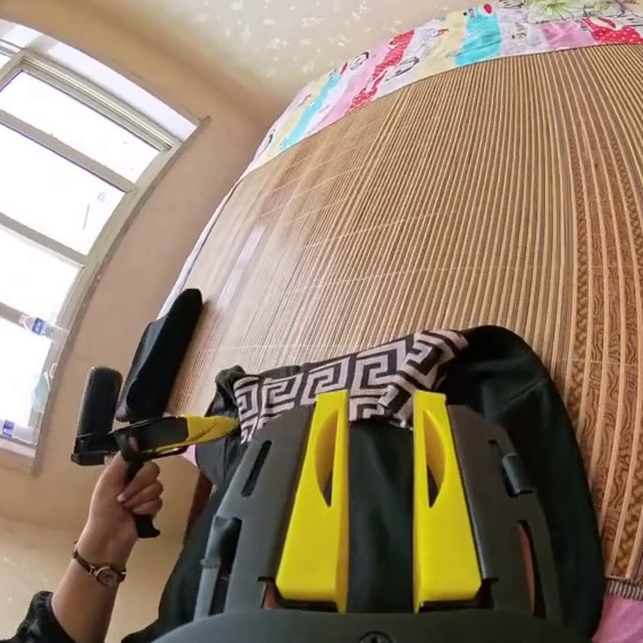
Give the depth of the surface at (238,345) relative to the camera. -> 59.8 centimeters
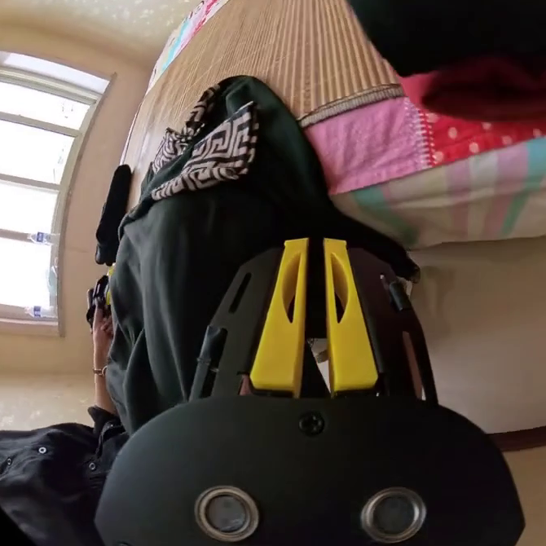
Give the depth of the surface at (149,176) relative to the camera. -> 49.1 centimeters
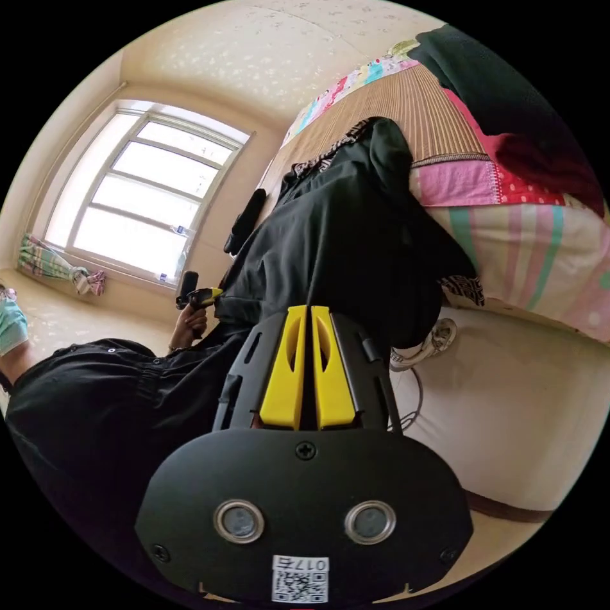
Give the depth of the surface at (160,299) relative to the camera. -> 139.9 centimeters
